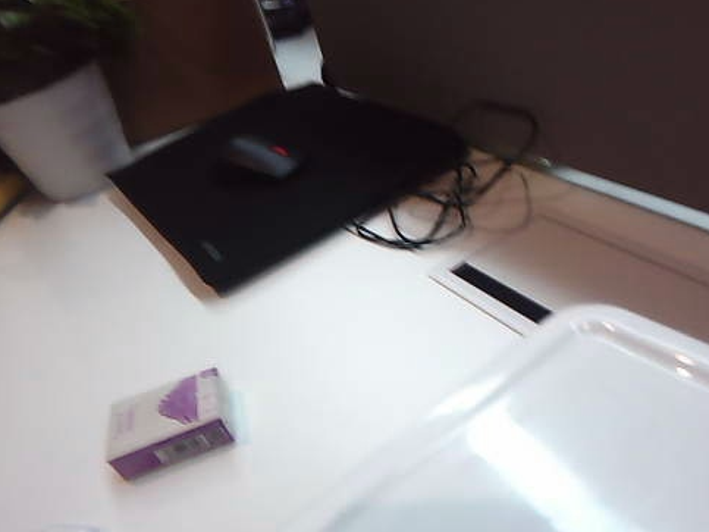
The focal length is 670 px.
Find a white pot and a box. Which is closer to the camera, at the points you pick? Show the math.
White pot: pixel (57, 131), depth ≈ 78.4 cm
Box: pixel (169, 425), depth ≈ 42.5 cm
Comparison: 42.5 < 78.4
Closer: box
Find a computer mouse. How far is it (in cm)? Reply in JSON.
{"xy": [247, 153], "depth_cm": 68.5}
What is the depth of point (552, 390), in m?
0.19
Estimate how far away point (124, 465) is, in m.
0.42
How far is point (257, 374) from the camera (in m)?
0.49
